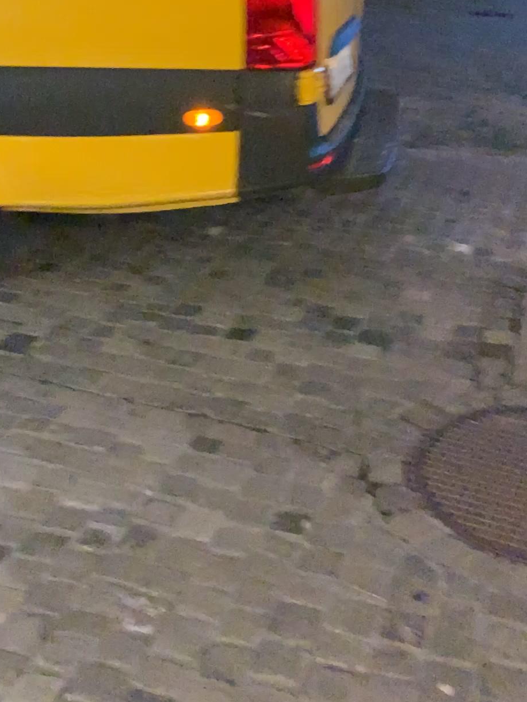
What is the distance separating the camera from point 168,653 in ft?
5.67

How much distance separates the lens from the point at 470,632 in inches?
70.2

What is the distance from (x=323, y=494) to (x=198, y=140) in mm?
1196

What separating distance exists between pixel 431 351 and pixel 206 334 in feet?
2.36

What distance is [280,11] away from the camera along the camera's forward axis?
2.58 meters

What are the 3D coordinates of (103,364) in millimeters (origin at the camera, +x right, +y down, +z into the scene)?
(-489, 43, 2813)

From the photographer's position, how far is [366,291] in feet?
10.7

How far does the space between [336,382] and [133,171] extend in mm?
917

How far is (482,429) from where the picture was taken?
2.48m

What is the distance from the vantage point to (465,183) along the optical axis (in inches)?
174

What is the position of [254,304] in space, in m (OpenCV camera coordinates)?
(-0.03, -0.16, 3.17)

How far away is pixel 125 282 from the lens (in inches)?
131

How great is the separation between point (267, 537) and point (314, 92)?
4.38ft

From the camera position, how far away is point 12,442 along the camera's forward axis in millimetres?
2425

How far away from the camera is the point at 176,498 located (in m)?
2.20

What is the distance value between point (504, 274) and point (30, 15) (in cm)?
186

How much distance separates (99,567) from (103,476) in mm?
360

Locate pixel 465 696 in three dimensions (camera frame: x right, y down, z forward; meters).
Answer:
(0.36, 0.62, 1.63)
